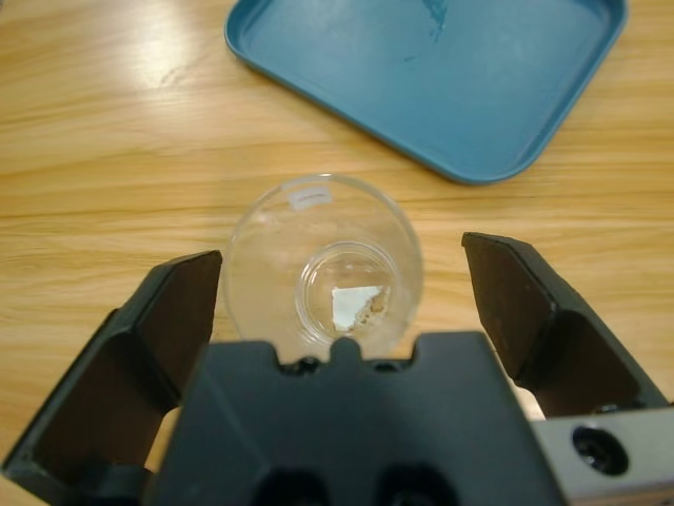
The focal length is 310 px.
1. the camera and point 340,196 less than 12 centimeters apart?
No
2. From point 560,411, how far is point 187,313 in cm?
10.5 centimeters
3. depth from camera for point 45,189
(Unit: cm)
24.8 centimeters
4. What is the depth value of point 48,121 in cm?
26.1 centimeters
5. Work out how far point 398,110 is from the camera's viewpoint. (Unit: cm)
20.3 centimeters
